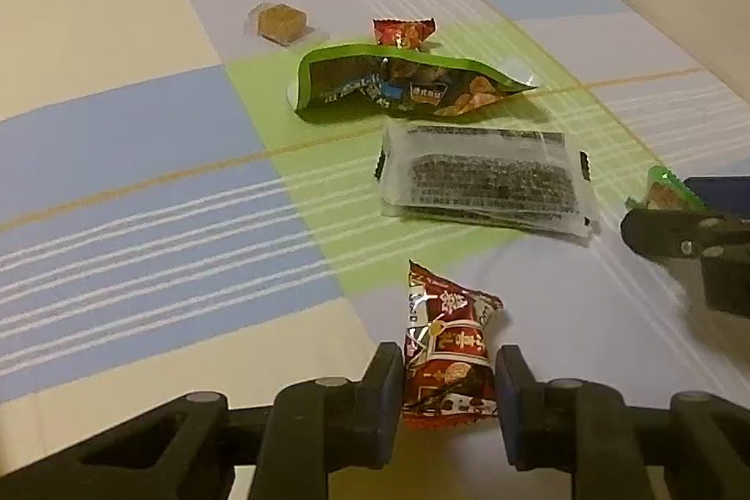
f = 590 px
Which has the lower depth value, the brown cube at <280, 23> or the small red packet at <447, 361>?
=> The small red packet.
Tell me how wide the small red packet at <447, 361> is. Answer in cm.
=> About 2.2 cm.
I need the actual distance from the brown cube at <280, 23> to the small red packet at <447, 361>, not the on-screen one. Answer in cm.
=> About 21.1 cm.
